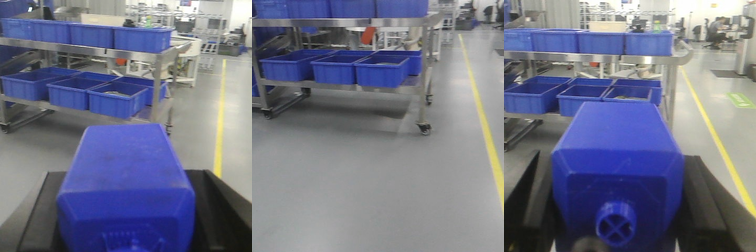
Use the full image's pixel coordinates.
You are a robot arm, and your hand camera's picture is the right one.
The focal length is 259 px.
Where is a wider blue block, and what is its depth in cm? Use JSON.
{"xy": [618, 152], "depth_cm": 8.1}
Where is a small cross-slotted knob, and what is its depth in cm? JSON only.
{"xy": [616, 227], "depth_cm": 7.6}
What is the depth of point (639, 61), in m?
1.86
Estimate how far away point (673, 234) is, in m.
0.09
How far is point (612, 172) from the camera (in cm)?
7.6
